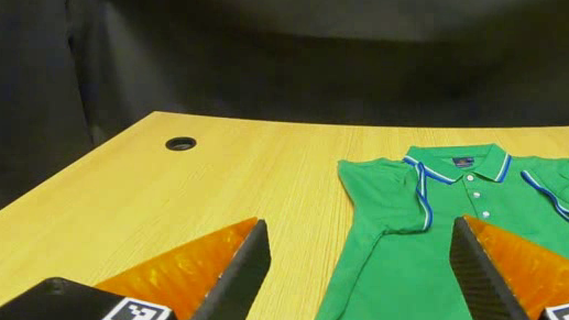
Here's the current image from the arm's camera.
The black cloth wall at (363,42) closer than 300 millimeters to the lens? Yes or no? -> No
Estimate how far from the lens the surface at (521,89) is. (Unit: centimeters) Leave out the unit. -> 54.9
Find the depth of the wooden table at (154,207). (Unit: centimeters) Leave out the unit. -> 44.7
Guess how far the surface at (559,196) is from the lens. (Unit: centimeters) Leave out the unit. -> 36.4
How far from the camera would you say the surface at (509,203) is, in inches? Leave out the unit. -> 15.1
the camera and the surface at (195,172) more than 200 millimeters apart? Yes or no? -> Yes
